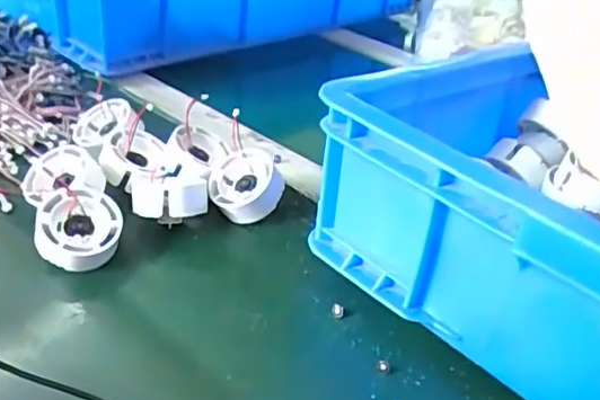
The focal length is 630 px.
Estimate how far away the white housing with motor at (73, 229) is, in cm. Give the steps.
Opposite edges: (34, 229), (122, 229)
Actual size ≈ 6.1 cm
Apparent size = 122 - 34 = 88 px
Distance = focal length · actual size / apparent size = 630 · 6.1 / 88 = 43.7 cm
